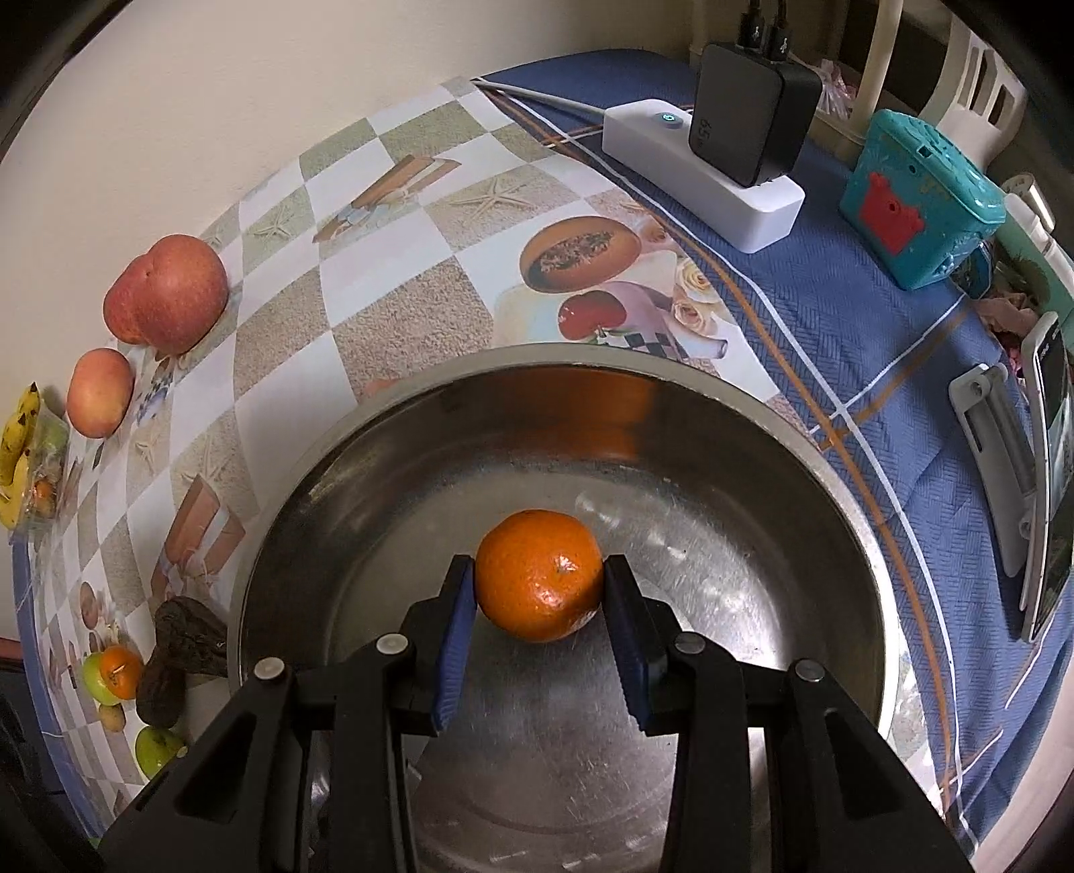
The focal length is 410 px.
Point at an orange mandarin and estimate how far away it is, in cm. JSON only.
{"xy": [541, 581], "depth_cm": 10.4}
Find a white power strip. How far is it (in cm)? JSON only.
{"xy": [709, 195], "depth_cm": 15.0}
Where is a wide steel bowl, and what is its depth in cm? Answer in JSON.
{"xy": [834, 487], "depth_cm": 9.8}
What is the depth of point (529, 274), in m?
0.156
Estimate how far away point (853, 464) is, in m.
0.123
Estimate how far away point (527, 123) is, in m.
0.206
